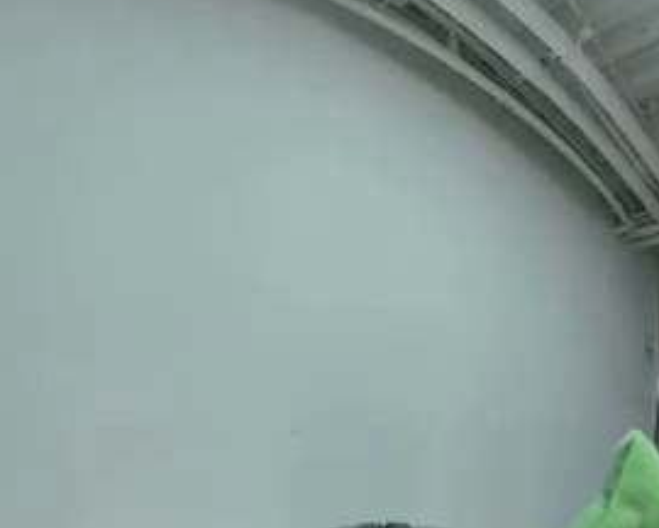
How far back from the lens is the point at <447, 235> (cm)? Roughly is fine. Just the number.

142

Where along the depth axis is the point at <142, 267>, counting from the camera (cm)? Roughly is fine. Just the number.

92

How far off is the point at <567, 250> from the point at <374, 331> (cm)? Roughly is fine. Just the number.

143

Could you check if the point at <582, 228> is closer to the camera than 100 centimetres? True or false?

false

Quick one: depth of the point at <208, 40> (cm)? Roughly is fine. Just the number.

120

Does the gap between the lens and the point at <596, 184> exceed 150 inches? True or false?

false

